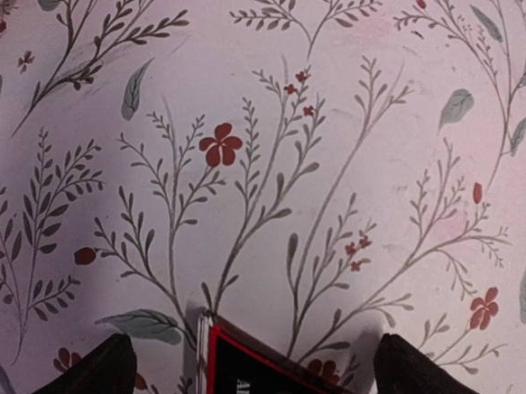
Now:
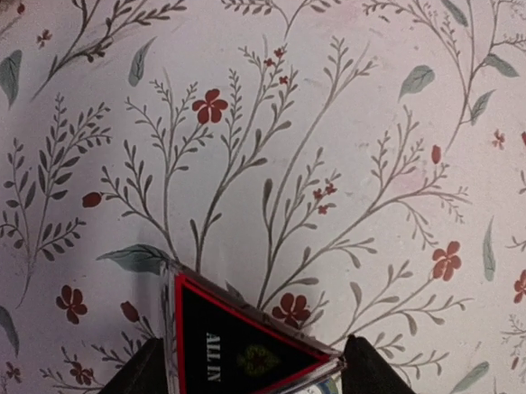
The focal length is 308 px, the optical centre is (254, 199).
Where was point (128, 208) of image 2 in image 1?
[128, 268]
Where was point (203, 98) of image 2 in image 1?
[212, 135]
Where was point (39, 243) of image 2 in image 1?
[29, 301]
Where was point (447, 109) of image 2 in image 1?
[487, 139]
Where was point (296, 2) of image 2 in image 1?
[318, 14]
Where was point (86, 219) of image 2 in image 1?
[80, 278]
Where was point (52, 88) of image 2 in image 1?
[35, 121]
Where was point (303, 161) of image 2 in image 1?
[334, 211]
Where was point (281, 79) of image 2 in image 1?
[306, 110]
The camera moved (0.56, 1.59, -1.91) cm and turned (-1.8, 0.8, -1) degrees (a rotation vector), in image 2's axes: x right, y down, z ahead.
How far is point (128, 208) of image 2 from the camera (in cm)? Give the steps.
Same point in image 1: (128, 268)
Lens distortion: too large to triangulate
Depth: about 11.6 cm
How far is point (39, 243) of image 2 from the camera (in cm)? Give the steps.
Same point in image 1: (29, 301)
Lens distortion: too large to triangulate
Depth: about 11.5 cm
